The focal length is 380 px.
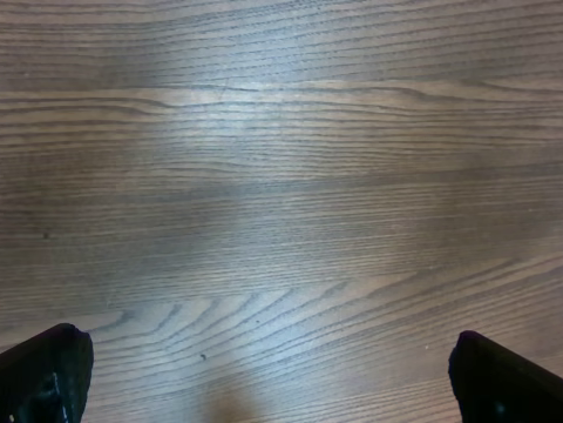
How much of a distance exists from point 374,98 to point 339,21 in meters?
0.062

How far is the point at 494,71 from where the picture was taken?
12.60 inches

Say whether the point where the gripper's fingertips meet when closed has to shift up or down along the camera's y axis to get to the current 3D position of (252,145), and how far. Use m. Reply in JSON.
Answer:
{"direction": "up", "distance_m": 0.083}

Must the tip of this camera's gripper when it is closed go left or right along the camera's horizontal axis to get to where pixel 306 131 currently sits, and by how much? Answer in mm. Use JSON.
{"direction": "right", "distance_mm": 23}

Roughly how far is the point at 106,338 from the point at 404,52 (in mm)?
321

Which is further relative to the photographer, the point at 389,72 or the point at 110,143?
the point at 389,72

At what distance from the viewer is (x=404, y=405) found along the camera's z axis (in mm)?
391

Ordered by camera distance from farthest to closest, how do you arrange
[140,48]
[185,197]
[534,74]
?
1. [534,74]
2. [185,197]
3. [140,48]

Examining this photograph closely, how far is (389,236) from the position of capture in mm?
334

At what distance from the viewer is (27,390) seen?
0.074 metres

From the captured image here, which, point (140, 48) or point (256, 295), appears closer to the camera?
point (140, 48)

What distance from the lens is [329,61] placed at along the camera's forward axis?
283 millimetres

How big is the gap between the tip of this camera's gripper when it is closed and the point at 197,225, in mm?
203

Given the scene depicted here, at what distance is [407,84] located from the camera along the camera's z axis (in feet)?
0.994

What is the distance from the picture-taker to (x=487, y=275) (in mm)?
374

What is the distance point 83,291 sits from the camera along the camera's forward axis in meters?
0.278

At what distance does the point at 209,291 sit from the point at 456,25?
11.31 inches

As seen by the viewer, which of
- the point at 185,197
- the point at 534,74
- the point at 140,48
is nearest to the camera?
the point at 140,48

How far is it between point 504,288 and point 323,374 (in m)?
0.200

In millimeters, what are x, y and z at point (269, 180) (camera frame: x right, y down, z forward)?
(-10, -24, 294)

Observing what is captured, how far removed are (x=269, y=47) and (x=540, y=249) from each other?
32.6 centimetres

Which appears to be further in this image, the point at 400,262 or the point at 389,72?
the point at 400,262

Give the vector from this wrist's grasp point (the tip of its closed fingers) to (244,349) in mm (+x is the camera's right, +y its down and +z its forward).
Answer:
(-28, 85, 231)

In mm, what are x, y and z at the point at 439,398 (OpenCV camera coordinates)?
(165, 196, 401)

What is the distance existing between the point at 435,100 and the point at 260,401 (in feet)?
0.988

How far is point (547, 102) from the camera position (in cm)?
34.2

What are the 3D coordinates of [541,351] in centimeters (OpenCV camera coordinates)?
(28.3, 15.3, 42.1)
